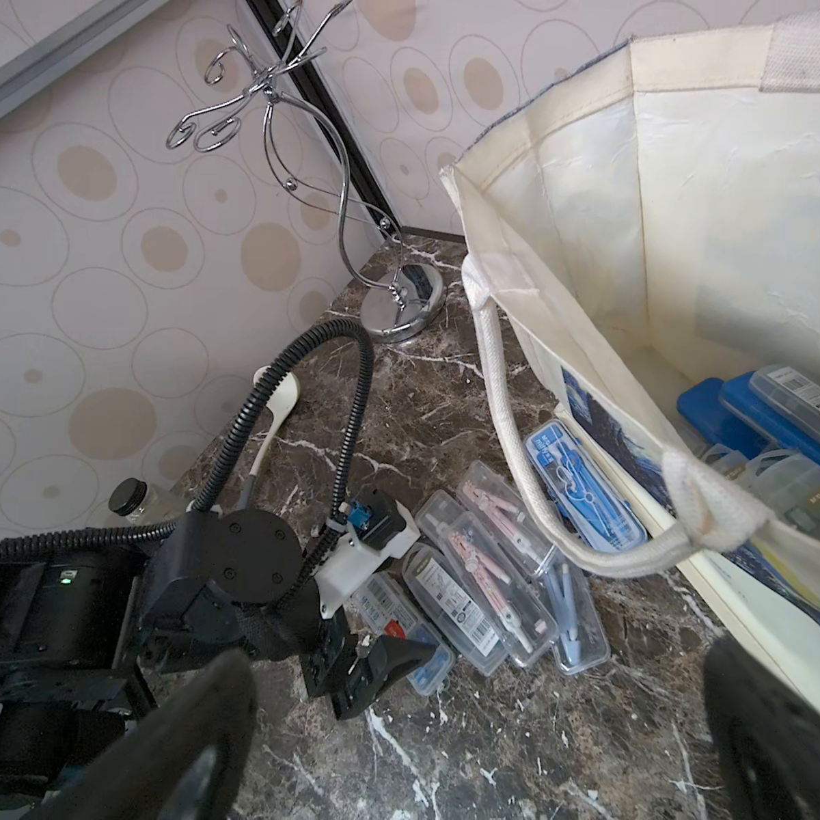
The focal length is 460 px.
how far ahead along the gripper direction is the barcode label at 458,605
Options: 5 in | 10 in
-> 10 in
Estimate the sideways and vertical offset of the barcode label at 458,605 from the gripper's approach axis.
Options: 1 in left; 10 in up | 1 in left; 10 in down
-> 1 in left; 10 in down
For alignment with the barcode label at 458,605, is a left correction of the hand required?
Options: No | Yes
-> Yes
